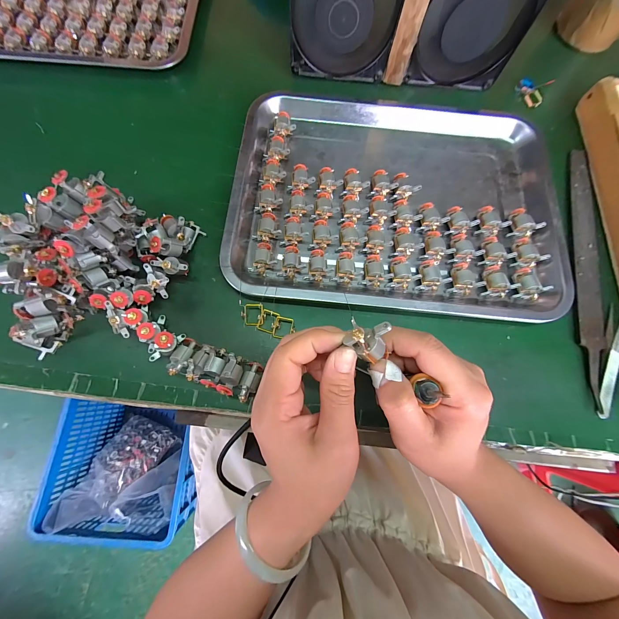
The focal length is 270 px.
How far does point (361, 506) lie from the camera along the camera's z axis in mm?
327

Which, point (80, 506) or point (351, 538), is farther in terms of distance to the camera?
point (80, 506)

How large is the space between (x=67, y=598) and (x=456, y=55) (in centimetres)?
158.5

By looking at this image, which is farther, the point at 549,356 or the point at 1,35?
the point at 1,35

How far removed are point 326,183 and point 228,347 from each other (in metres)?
0.206

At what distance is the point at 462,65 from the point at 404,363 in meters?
0.412

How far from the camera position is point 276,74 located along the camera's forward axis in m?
0.398

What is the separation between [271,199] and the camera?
0.296 m

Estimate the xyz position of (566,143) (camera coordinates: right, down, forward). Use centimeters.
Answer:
(32.7, -21.2, 35.0)

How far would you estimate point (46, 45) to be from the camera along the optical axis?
349mm

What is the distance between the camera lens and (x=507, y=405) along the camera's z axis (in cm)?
25.6

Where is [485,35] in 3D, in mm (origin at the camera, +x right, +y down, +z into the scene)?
(209, -326, 327)

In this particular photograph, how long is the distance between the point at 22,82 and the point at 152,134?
0.560ft

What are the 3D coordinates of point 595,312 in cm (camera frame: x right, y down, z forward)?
(29.1, 0.3, 27.9)

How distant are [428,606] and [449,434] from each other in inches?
4.96

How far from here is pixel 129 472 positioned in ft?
2.570

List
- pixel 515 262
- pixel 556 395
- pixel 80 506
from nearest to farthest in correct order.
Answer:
1. pixel 556 395
2. pixel 515 262
3. pixel 80 506

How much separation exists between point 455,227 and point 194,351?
291 mm

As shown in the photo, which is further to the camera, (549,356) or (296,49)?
(296,49)

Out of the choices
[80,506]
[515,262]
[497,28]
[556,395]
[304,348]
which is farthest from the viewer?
[80,506]

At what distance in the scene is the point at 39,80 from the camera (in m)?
0.343

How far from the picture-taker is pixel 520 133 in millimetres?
330

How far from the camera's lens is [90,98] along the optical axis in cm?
34.3
